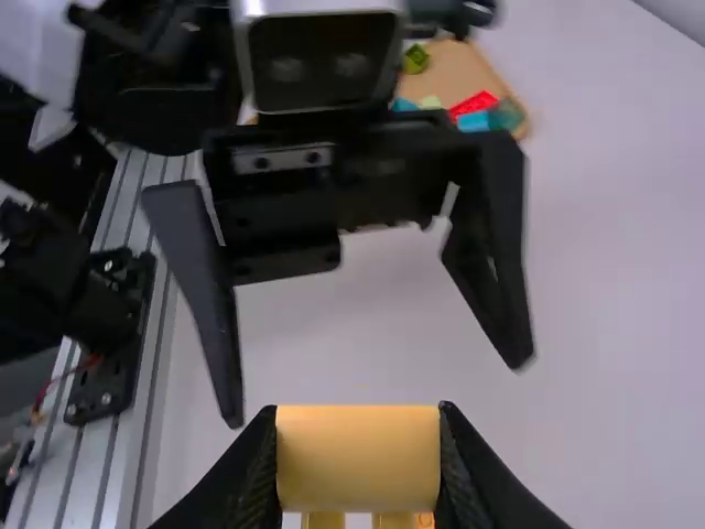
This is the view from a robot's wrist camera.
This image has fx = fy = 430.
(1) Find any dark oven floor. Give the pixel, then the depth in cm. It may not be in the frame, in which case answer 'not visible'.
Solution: not visible
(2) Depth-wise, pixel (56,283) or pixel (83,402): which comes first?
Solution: pixel (56,283)
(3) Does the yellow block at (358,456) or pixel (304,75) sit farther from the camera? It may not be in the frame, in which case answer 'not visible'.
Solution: pixel (304,75)
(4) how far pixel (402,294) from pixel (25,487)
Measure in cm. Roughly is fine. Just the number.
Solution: 40
